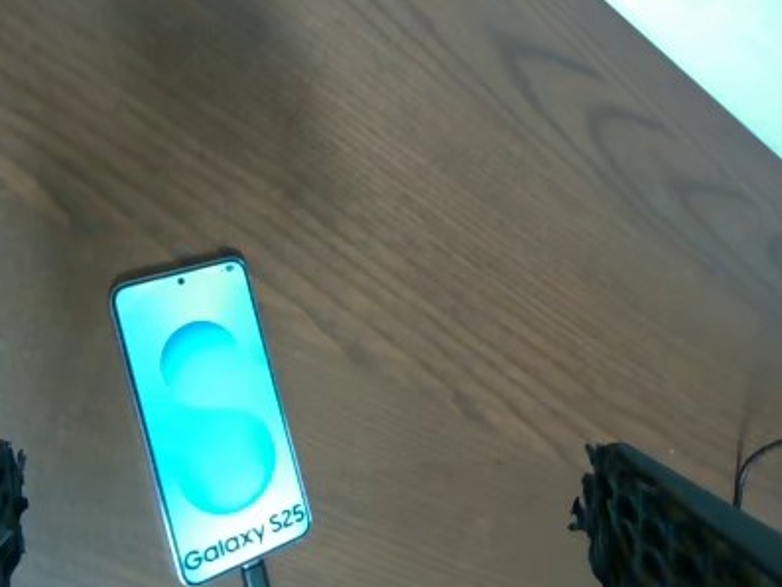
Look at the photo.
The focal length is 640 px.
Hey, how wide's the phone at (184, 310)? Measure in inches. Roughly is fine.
approximately 3 in
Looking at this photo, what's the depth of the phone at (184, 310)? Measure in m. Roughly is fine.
approximately 0.31 m
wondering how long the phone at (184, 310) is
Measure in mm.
approximately 145 mm
